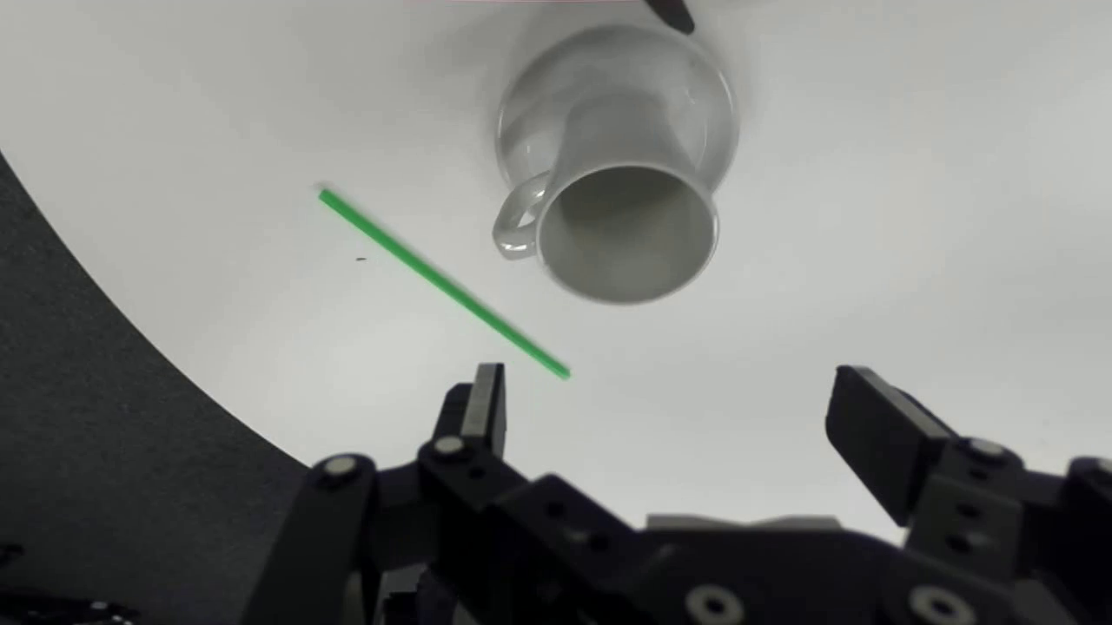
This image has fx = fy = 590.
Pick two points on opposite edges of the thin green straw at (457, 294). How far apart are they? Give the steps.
Actual size ≈ 25.1 cm
Edge pixels: (321, 192), (569, 377)
Size in pixels = √((569 − 321)² + (377 − 192)²) = 309 px
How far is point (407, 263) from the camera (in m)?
0.442
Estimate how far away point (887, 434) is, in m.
0.132
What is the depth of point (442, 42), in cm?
33.9
